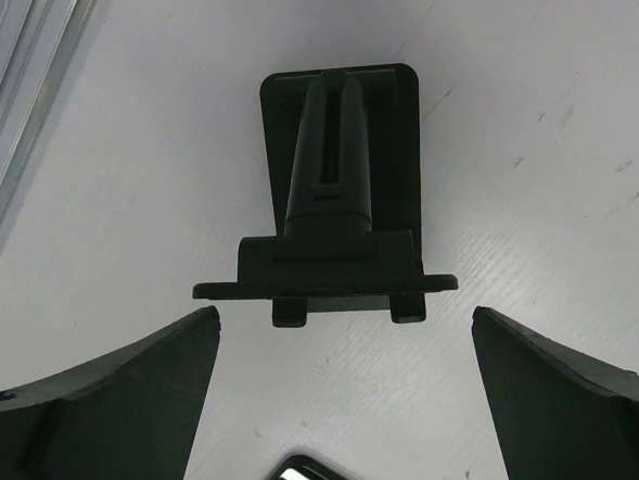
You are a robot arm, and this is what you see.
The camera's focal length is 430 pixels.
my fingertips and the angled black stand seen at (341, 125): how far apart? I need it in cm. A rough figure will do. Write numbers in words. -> Seven centimetres
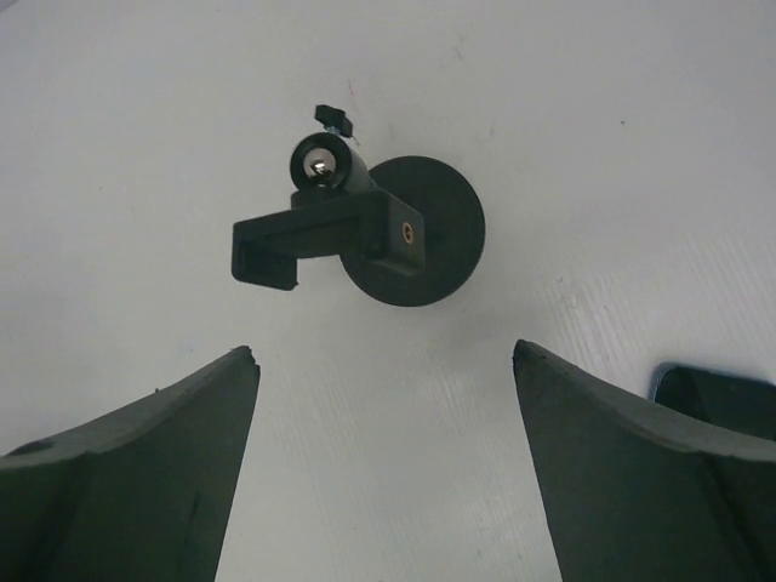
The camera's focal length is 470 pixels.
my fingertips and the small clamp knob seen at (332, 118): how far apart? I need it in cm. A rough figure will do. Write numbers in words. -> Eleven centimetres
